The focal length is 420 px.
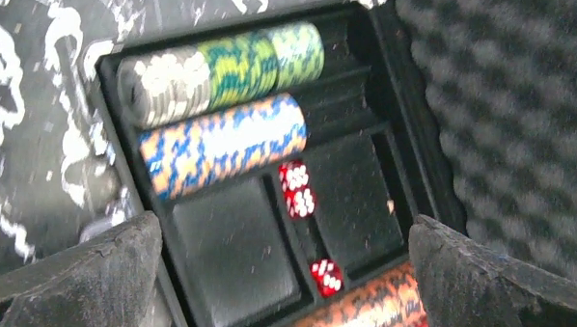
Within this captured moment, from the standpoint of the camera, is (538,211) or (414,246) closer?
(414,246)

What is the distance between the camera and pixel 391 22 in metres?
0.306

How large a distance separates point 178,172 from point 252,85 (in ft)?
0.235

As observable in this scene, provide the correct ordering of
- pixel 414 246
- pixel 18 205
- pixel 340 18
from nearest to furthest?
pixel 414 246 < pixel 18 205 < pixel 340 18

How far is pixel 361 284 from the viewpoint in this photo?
30.0 centimetres

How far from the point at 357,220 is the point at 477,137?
0.106 meters

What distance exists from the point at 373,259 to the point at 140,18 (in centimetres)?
24.0

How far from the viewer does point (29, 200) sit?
0.790 ft

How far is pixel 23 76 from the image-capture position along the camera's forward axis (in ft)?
0.807

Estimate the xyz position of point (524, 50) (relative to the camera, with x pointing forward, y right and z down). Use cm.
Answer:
(26.0, 14.8, -7.1)

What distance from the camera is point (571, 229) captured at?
0.265 meters

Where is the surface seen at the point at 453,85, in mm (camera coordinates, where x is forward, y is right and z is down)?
(296, 117, -55)

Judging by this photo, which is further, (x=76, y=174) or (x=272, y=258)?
(x=272, y=258)

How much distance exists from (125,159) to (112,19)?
10.0 cm

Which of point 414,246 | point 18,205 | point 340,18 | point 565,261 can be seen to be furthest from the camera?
point 340,18

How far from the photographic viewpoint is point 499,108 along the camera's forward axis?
0.282m

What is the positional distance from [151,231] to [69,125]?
0.151 meters

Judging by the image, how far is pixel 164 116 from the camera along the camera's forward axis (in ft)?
0.786

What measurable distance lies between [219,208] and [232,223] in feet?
0.043

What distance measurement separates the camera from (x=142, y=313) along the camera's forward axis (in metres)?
0.130

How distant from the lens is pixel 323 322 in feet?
0.866

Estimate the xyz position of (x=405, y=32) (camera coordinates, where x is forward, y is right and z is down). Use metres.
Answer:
(0.308, 0.086, -0.097)

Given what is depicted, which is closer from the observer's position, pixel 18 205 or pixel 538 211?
pixel 18 205
